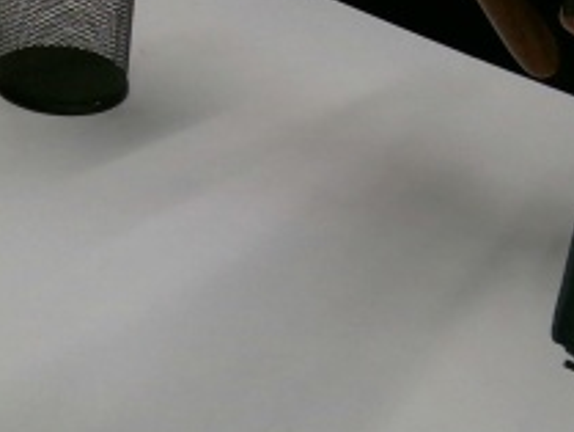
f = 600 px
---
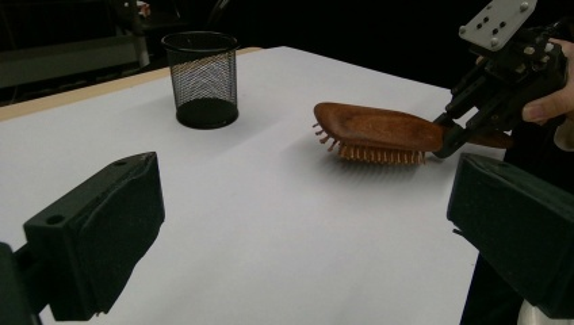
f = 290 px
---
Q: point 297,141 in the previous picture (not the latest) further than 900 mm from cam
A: No.
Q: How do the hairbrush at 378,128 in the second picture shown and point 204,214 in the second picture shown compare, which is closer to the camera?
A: Point 204,214 in the second picture shown is nearer the lens.
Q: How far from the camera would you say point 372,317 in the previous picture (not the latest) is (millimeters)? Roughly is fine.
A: It's roughly 267 mm from the lens.
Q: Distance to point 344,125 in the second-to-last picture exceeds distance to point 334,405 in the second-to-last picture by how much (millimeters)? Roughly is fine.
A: Something like 189 mm.
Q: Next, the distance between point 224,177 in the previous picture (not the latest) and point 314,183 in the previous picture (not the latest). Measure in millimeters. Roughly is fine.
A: About 54 mm apart.
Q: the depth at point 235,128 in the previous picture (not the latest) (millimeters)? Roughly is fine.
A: Depth: 373 mm.
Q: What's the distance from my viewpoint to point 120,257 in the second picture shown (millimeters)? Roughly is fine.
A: Close to 70 mm.
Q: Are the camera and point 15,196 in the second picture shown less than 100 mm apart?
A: No.
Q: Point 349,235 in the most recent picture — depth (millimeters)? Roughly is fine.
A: Looks like 247 mm.
